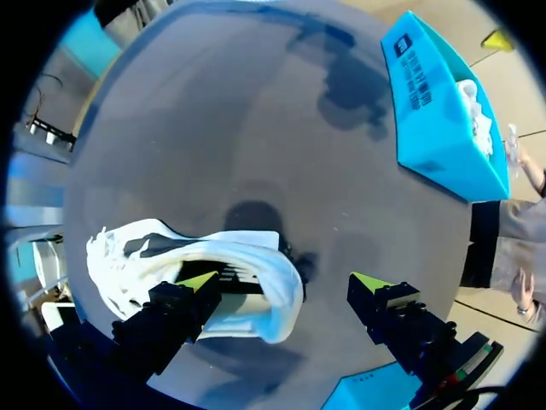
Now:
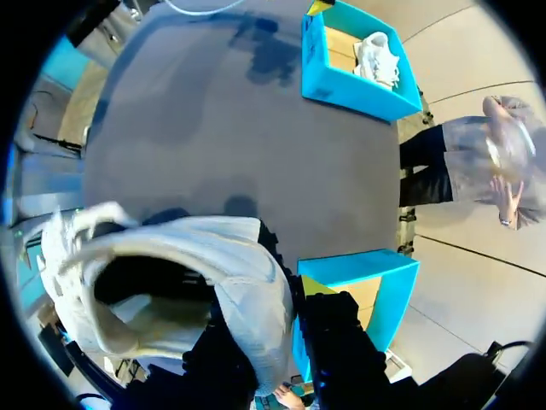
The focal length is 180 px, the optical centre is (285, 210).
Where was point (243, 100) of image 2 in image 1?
[313, 155]
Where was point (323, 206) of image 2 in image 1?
hidden
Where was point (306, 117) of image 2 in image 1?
[401, 200]
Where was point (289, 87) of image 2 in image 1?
[382, 142]
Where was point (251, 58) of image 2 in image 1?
[324, 77]
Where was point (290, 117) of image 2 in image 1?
[382, 199]
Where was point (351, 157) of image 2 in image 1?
[433, 258]
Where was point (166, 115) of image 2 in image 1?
[168, 157]
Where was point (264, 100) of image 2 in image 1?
[348, 161]
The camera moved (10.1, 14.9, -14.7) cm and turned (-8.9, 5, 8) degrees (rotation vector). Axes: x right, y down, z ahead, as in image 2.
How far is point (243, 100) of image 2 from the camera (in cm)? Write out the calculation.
In image 1: (313, 155)
Lens distortion: too large to triangulate
Depth ≈ 35.4 cm
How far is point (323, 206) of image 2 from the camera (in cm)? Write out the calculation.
In image 1: hidden, so can't triangulate
Depth ≈ 42.9 cm
